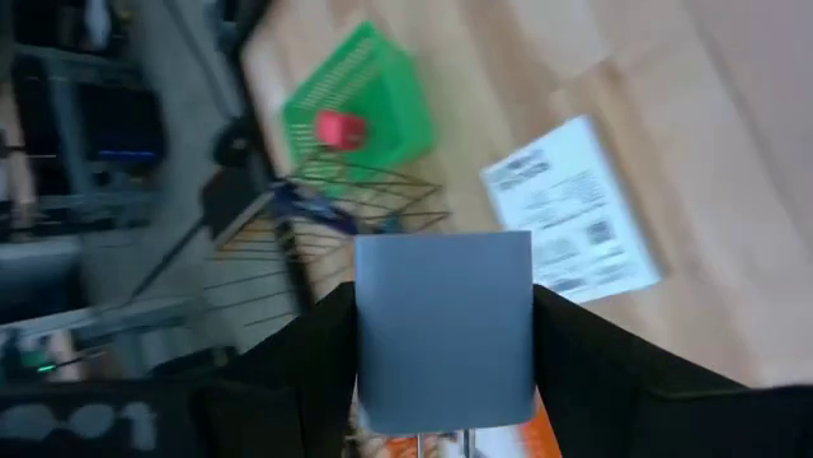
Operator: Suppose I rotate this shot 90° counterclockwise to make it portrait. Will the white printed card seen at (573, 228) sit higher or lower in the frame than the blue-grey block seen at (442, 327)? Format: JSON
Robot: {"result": "higher"}
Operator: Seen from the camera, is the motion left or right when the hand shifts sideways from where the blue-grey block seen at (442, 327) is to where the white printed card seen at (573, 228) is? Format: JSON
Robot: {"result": "right"}
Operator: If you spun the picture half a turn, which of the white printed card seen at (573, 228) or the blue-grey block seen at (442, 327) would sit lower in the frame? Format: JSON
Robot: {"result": "the white printed card"}
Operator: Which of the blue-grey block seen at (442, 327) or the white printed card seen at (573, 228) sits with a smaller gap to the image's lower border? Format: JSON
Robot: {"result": "the blue-grey block"}
